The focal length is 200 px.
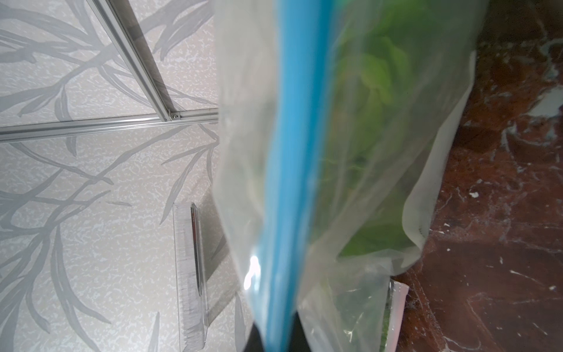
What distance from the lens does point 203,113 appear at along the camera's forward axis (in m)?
0.721

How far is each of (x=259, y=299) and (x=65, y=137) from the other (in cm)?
89.5

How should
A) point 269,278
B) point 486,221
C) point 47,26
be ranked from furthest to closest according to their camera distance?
point 47,26 → point 486,221 → point 269,278

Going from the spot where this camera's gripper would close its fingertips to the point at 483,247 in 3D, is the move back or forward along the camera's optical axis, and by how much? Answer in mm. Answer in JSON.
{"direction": "forward", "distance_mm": 87}

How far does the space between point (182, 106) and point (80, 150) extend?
348 mm

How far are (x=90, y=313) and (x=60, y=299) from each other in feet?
0.287

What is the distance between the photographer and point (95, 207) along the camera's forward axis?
61.3cm

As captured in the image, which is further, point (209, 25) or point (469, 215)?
point (209, 25)

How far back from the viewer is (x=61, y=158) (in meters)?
0.626

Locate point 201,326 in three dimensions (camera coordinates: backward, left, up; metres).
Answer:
(-0.519, 0.195, -0.365)

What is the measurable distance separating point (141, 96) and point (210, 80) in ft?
0.702

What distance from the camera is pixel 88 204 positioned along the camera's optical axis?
61.1 centimetres

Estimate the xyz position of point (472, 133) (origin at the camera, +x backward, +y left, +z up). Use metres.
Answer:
(-0.177, -0.178, 0.037)

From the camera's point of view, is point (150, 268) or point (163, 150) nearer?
point (150, 268)

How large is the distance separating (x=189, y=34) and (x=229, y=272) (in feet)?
2.061

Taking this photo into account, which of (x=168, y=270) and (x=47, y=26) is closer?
(x=47, y=26)

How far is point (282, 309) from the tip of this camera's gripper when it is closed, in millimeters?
23

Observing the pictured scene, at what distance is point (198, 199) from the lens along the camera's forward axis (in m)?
0.677

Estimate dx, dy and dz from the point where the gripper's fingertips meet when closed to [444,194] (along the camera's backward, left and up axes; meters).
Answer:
(-0.112, -0.178, 0.034)

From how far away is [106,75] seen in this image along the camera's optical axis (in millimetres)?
510

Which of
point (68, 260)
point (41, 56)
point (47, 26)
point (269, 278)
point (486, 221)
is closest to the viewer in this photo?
point (269, 278)

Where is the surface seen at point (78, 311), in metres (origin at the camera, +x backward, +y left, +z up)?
(-0.545, 0.546, -0.346)

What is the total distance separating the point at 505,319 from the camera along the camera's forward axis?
0.572ft

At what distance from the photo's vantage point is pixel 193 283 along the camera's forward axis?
0.518 meters

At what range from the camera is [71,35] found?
410 millimetres

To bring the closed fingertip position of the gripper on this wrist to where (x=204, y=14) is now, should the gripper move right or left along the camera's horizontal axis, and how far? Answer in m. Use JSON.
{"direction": "left", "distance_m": 0.155}

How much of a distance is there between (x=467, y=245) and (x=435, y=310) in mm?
97
